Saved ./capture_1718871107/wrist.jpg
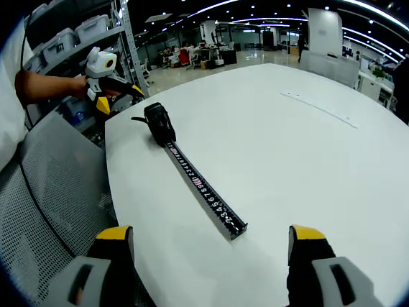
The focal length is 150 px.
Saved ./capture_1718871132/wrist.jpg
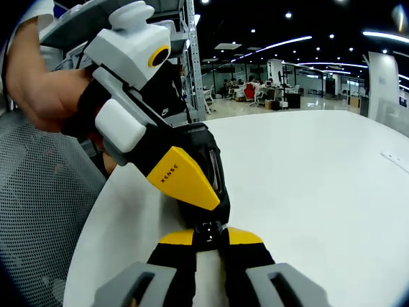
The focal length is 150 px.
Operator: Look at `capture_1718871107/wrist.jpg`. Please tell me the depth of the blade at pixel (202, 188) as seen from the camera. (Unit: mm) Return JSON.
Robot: {"estimate_mm": 220}
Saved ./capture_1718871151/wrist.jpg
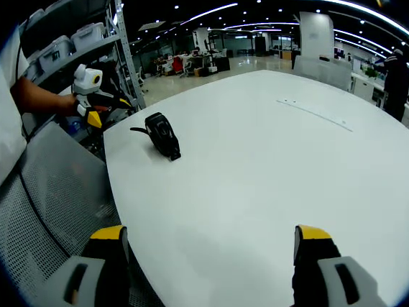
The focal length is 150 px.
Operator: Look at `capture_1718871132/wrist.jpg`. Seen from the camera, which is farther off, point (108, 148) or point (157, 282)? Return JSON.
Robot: {"estimate": "point (108, 148)"}
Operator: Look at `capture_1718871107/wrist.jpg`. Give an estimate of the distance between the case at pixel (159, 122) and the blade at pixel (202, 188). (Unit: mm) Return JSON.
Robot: {"estimate_mm": 169}
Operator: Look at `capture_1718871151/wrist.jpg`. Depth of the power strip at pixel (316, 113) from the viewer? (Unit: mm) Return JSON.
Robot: {"estimate_mm": 387}
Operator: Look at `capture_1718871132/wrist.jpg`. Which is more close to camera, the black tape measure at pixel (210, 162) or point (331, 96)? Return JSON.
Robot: {"estimate": "black tape measure at pixel (210, 162)"}
